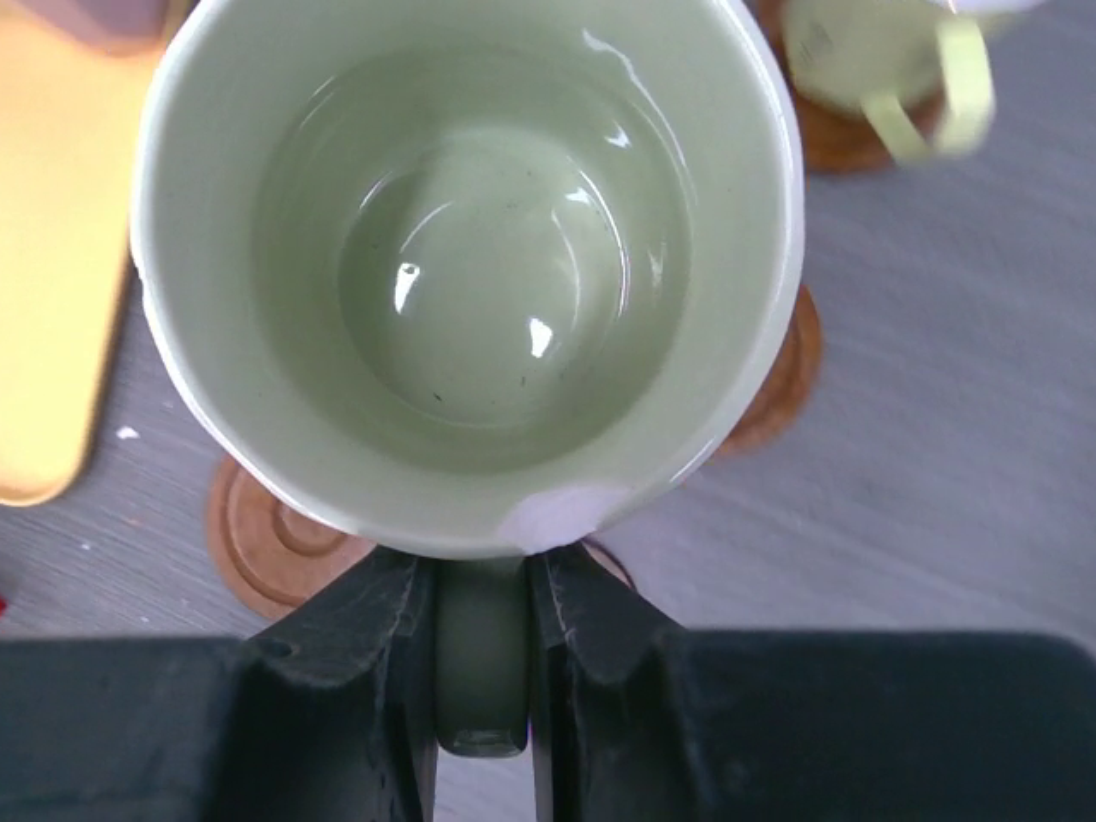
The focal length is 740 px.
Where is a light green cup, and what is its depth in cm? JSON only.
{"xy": [464, 218], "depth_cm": 14.2}
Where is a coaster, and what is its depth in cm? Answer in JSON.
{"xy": [788, 384], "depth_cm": 35.2}
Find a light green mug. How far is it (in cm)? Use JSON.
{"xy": [874, 50], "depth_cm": 28.2}
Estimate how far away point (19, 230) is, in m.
0.391
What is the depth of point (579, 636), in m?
0.078
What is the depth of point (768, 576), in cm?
35.4
